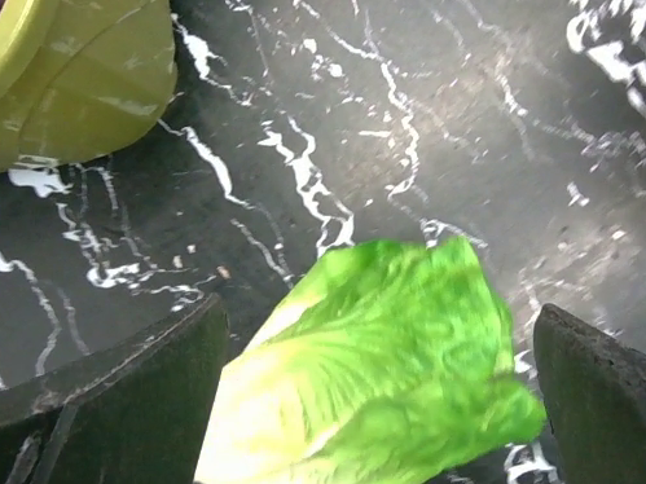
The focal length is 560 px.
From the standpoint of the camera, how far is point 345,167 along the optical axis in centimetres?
33.8

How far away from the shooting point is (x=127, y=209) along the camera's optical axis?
0.355 m

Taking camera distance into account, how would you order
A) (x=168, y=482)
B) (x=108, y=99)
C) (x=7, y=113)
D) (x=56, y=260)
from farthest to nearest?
1. (x=56, y=260)
2. (x=108, y=99)
3. (x=7, y=113)
4. (x=168, y=482)

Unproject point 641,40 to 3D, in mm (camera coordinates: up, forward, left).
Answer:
(122, 315, -192)

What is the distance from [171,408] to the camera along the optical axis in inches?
4.54

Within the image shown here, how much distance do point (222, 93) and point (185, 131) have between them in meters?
0.032

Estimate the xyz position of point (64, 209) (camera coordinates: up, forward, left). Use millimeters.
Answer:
(20, 360, 157)

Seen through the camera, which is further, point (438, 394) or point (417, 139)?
point (417, 139)

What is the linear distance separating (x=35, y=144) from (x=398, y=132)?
0.618 ft

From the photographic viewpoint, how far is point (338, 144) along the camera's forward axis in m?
0.339

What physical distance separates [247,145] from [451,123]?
0.405ft

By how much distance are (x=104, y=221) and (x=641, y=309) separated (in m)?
0.330

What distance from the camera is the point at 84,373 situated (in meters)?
0.097

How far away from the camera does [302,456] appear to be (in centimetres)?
25.4

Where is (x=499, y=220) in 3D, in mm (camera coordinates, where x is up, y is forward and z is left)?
(13, 327, -106)

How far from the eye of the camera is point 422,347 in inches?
9.88

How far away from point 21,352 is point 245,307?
142mm

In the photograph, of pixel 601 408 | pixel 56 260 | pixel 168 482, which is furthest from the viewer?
pixel 56 260

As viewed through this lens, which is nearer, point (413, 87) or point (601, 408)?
point (601, 408)

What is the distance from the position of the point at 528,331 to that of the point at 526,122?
4.97 inches

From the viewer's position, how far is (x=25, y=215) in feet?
1.192

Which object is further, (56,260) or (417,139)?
(56,260)

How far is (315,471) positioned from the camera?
256mm
